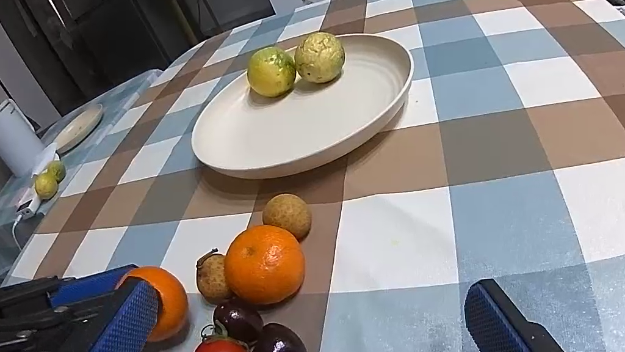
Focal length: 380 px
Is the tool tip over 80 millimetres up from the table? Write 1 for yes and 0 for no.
0
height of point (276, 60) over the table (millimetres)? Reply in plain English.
Measured up from the table, point (276, 60) is at 41 millimetres.
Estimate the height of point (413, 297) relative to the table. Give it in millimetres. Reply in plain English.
Measured up from the table, point (413, 297) is at 0 millimetres.
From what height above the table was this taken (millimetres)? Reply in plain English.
The camera is 166 millimetres above the table.
